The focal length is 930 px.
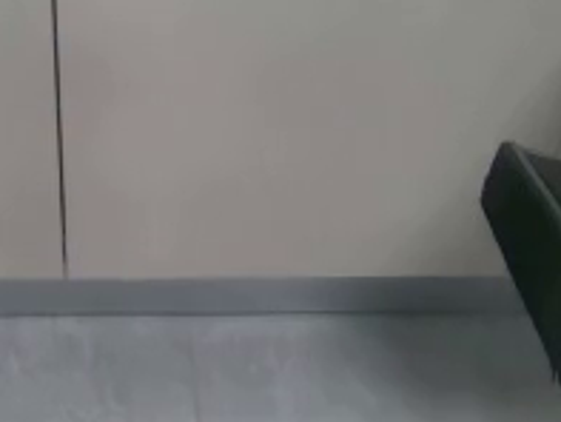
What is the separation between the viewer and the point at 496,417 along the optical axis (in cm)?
95.7

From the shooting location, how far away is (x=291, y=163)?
807mm

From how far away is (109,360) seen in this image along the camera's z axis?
0.962 metres

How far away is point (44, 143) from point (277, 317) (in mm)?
381

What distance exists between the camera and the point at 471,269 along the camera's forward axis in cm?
93.8

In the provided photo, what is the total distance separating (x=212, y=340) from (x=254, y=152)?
0.283 metres

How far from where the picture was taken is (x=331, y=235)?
0.879 metres

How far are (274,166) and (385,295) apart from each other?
291mm

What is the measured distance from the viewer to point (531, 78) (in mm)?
779

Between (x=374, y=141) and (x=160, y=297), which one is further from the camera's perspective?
(x=160, y=297)

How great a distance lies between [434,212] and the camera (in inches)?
34.43

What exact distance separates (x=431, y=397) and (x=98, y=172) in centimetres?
41.7

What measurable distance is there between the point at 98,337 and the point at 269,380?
0.188 meters

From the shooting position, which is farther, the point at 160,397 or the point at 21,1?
the point at 160,397

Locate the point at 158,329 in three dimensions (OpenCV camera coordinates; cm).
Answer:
(-13.6, 12.9, 100.5)

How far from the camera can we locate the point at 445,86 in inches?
30.42

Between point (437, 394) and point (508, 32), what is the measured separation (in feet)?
1.285

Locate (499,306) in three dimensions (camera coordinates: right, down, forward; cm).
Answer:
(22.5, 10.2, 105.7)

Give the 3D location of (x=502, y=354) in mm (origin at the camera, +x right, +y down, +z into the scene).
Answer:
(221, 149, 1022)

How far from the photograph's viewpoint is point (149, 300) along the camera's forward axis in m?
1.007
